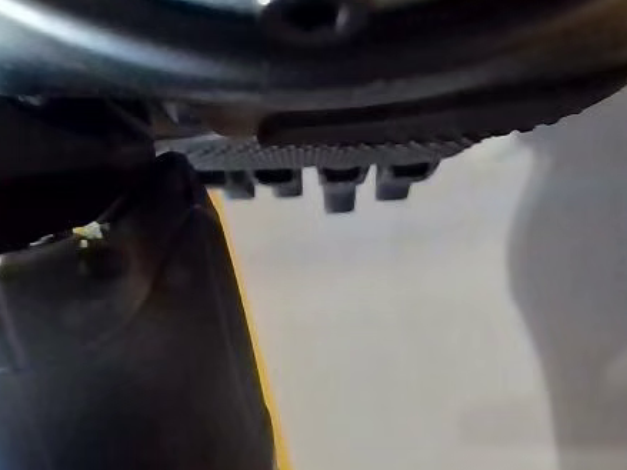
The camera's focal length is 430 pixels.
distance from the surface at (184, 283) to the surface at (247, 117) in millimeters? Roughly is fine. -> 29 millimeters
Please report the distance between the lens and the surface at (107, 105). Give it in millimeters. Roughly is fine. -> 66 millimeters
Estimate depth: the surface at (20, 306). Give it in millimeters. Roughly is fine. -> 60 millimeters
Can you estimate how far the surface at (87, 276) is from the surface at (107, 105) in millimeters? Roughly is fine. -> 27 millimeters
